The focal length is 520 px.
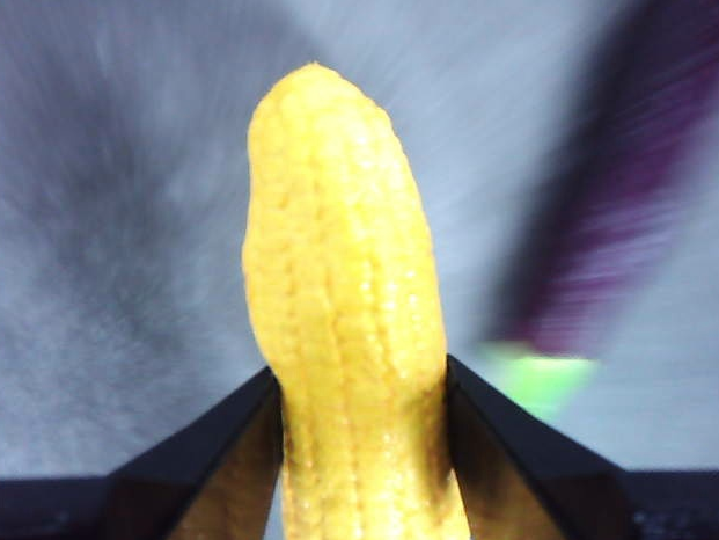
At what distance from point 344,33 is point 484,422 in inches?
5.35

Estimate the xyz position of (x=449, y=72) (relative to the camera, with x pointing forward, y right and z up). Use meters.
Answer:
(0.190, 0.033, 0.071)

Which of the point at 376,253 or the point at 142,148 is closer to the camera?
the point at 376,253

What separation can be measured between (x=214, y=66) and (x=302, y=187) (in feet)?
0.275

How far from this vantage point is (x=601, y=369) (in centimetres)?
22.4

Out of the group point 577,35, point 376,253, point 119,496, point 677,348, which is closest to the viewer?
point 119,496

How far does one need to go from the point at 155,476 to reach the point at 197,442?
1.2cm

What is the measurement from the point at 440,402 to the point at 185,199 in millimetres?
113

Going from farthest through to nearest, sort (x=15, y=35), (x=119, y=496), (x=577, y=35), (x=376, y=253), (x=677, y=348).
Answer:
(x=677, y=348), (x=577, y=35), (x=15, y=35), (x=376, y=253), (x=119, y=496)

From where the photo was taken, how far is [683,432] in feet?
0.767

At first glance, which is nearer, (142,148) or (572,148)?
(142,148)

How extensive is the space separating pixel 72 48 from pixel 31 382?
0.373ft

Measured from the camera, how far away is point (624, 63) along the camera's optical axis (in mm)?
189

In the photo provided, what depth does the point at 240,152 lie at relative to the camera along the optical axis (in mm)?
185

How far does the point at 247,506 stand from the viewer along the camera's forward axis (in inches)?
4.50

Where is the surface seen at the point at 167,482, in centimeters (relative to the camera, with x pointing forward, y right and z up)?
(9.3, -3.4, -3.7)

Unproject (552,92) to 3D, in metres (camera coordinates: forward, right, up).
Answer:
(0.198, 0.073, 0.067)

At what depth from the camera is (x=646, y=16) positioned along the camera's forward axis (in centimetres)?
18.5

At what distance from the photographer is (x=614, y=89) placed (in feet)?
0.629

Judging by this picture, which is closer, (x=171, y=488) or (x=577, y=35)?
(x=171, y=488)

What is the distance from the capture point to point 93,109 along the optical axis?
17.4 centimetres

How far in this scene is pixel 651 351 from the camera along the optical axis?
8.92 inches

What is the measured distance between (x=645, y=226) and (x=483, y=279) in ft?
0.199
